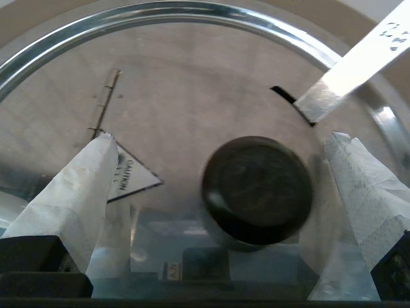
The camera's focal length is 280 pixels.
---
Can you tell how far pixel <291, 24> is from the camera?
16.4 cm.
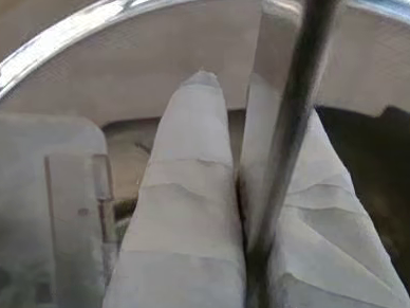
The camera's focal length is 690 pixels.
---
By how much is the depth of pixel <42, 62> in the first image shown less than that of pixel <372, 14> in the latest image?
6.3 cm.
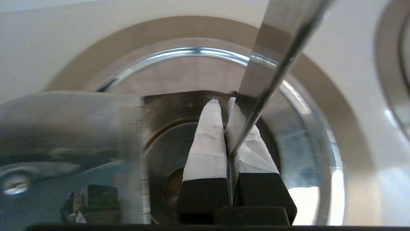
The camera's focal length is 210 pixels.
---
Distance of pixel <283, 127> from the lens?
19.0 cm.
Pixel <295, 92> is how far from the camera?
19.5 cm.
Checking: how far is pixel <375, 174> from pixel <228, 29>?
18.9 cm.
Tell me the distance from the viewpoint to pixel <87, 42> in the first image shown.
16.7 cm.
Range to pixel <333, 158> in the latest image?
17.8 cm.
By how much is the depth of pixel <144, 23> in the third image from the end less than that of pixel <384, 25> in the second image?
5.5 cm.
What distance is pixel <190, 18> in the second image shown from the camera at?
21.5 cm.
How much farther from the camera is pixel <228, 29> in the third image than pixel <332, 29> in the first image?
3.8 cm.
